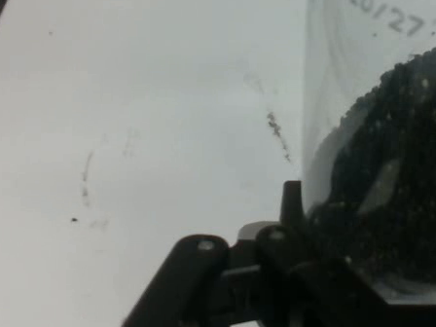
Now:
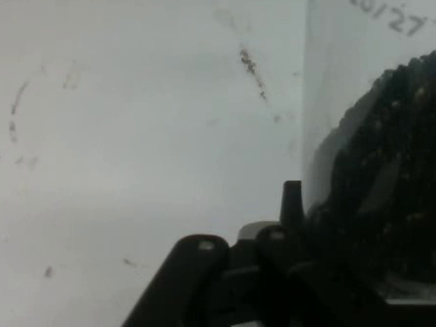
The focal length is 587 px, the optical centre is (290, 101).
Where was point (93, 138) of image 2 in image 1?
[150, 201]
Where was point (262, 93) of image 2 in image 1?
[286, 156]
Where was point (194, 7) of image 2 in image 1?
[226, 73]
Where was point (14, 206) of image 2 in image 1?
[92, 264]
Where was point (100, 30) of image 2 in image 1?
[149, 99]
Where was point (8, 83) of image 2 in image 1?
[78, 152]
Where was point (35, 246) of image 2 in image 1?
[112, 298]
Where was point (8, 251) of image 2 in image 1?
[91, 303]
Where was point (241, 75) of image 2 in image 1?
[268, 138]
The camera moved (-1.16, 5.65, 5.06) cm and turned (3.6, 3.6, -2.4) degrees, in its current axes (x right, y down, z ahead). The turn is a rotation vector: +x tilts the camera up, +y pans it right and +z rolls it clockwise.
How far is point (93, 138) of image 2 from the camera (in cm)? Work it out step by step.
Match in image 1: (150, 201)
Lens distortion: small
Without the rotation = (150, 201) rotated by (-3.6, -3.6, 2.4) degrees = (103, 235)
Shift in y = 235 - 138 = 97 px
Pixels from centre = 235 - 101 = 134 px
Depth = (focal length * move down - pixels from centre * move ahead) / shift = (587 * 5.65 - 134 * 5.06) / 97 = (3316.55 - 678.04) / 97 = 2638.51 / 97 = 27.2 cm
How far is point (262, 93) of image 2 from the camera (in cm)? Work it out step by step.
Match in image 1: (286, 156)
Lens distortion: small
Without the rotation = (286, 156) rotated by (-3.6, -3.6, 2.4) degrees = (246, 193)
Shift in y = 193 - 93 = 100 px
Pixels from centre = 193 - 101 = 92 px
Depth = (focal length * move down - pixels from centre * move ahead) / shift = (587 * 5.65 - 92 * 5.06) / 100 = (3316.55 - 465.52) / 100 = 2851.03 / 100 = 28.5 cm
